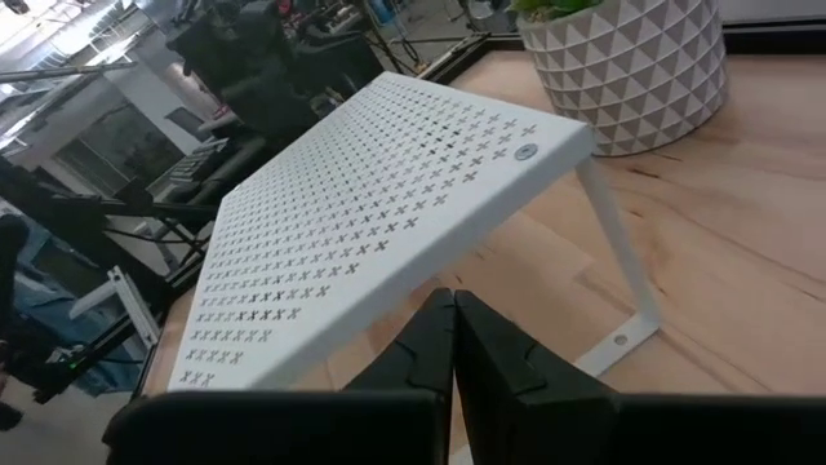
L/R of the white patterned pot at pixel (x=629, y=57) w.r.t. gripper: right
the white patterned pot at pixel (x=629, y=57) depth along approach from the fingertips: 220 millimetres
